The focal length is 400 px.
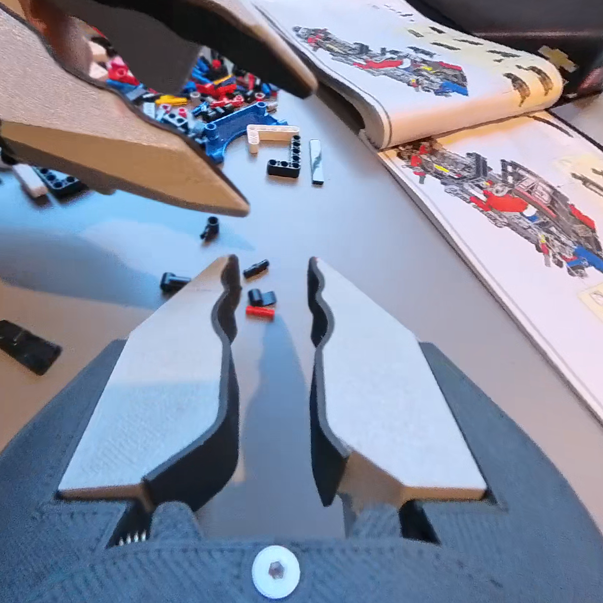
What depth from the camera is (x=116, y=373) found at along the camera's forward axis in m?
0.082

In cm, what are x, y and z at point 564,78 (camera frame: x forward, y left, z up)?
(39.9, -25.0, 21.4)

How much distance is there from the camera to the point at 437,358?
0.093m

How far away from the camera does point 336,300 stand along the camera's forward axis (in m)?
0.111

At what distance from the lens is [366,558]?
0.171ft

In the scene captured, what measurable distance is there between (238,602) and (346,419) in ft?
0.117

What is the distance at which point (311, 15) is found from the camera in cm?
40.5

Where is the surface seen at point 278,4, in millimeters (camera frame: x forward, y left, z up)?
(400, 26, 301)

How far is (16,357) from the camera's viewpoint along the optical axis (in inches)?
6.85

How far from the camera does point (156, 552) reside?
5.0cm

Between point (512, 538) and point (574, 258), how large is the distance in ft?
0.877

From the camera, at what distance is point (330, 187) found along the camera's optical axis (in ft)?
0.915

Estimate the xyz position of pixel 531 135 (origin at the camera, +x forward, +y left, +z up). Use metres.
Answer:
(0.347, -0.191, 0.140)

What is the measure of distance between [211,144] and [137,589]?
274 mm

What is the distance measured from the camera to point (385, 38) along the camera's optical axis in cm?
39.1
